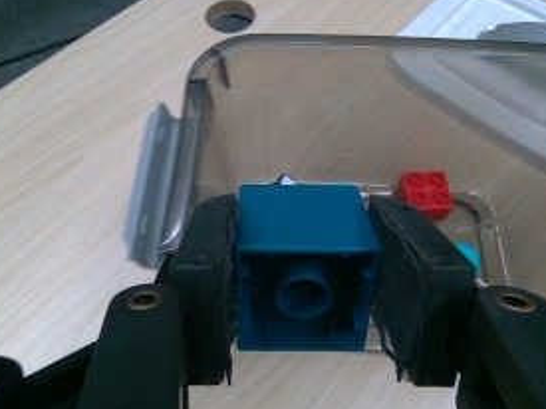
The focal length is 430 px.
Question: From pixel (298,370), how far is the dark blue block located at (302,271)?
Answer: 20.2 cm

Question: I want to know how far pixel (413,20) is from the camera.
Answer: 42.5 cm

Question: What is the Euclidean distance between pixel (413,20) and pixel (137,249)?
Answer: 36.3 cm

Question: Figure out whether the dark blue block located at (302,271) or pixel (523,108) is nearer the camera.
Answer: The dark blue block located at (302,271)

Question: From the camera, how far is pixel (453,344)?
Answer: 7.9 cm

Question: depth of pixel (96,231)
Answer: 32.3 cm

